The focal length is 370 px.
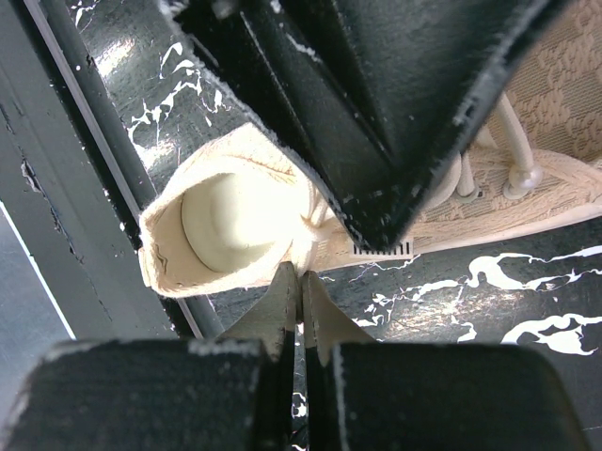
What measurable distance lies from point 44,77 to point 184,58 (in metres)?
0.13

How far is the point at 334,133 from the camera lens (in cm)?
8.3

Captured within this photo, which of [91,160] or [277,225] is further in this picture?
[91,160]

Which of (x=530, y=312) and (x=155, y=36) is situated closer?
(x=530, y=312)

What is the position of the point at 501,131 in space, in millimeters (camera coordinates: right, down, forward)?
(63, -31, 116)

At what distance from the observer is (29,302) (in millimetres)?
345

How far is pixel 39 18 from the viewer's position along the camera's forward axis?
253mm

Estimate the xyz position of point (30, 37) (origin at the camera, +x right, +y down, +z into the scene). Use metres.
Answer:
(-0.195, -0.137, 0.259)

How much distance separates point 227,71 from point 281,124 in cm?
1.7

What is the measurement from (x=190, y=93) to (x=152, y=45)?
3.8 centimetres

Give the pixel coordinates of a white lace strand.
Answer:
[310, 246]

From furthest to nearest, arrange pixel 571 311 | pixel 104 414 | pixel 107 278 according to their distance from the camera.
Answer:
pixel 107 278
pixel 571 311
pixel 104 414

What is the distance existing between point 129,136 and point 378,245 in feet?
0.70

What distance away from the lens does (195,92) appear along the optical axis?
220 mm

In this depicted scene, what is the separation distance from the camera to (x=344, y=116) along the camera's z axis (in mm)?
78

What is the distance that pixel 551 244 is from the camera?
170 millimetres

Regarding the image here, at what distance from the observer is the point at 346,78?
71 mm

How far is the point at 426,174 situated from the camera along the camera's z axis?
0.249 ft

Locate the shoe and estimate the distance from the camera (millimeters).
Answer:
(227, 221), 183 millimeters
